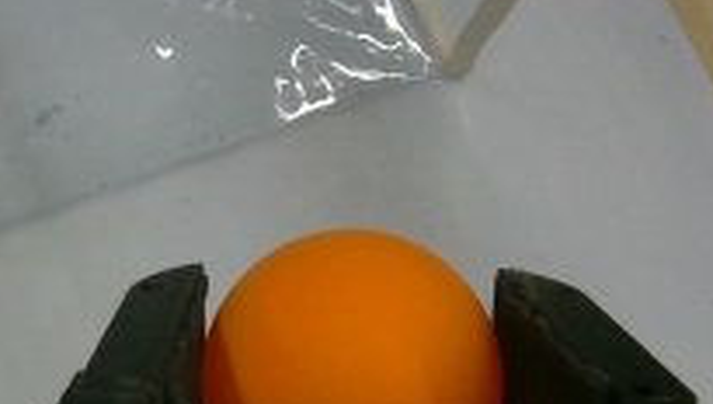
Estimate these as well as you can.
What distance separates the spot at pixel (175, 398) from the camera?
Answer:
0.07 metres
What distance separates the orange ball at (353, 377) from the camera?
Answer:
0.08 metres
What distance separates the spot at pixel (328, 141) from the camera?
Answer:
0.29 metres
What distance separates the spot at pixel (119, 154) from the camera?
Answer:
0.27 metres
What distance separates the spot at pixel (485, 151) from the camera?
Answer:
0.31 metres
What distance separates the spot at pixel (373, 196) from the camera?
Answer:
0.29 metres
